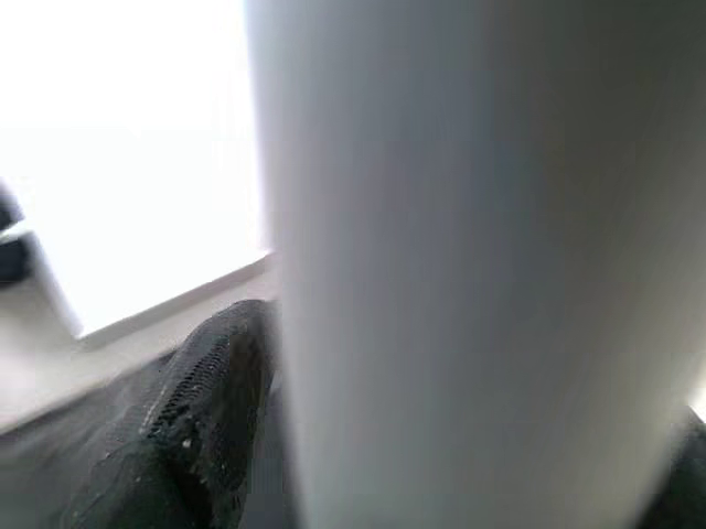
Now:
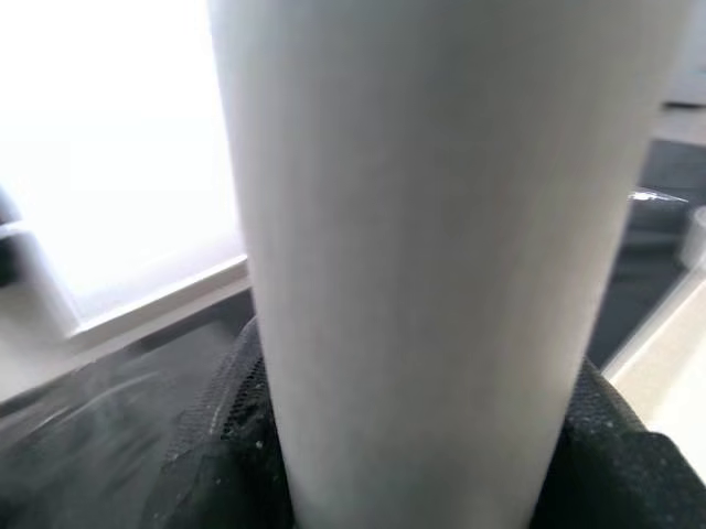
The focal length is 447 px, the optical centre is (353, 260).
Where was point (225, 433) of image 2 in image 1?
on the gripper
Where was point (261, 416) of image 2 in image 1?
on the gripper
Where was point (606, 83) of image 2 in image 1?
out of view
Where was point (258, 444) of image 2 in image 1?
on the gripper
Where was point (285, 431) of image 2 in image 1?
out of view
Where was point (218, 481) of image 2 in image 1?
on the gripper
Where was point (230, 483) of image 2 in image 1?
on the gripper
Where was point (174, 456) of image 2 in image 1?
on the gripper
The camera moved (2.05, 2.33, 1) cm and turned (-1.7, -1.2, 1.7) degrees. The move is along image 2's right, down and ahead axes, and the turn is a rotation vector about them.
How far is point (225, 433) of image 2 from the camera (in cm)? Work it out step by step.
In image 1: it moves with the camera, so can't triangulate
Estimated depth ~ 5.9 cm
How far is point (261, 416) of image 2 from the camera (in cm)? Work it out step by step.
In image 1: it moves with the camera, so can't triangulate
Estimated depth ~ 6.1 cm
